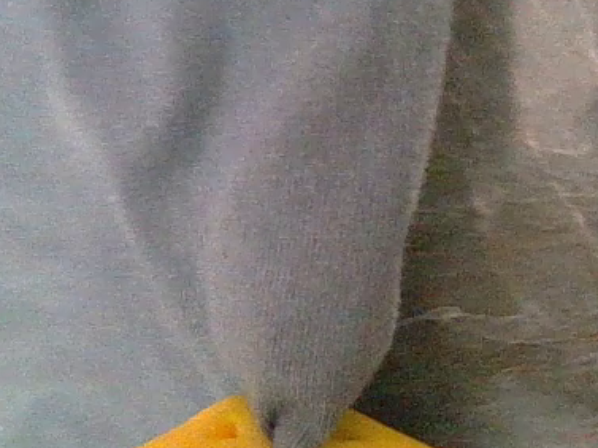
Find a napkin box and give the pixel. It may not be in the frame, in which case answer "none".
none
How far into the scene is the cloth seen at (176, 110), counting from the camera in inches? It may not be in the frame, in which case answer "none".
approx. 4.5 inches
